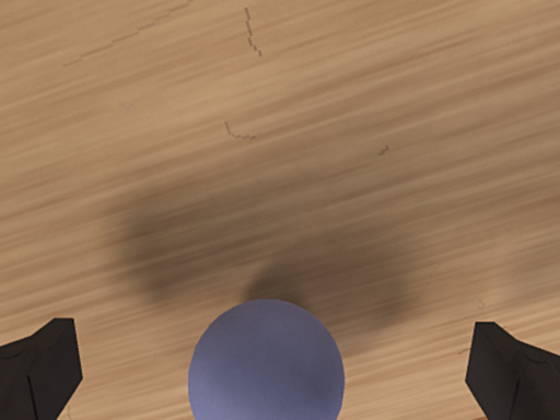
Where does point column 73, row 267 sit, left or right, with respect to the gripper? left
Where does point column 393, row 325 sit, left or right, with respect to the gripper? right
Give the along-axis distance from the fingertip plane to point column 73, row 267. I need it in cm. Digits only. 2.1
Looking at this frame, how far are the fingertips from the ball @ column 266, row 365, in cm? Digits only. 1.6
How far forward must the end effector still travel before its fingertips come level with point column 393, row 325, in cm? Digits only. 2.2
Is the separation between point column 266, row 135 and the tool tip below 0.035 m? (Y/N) N
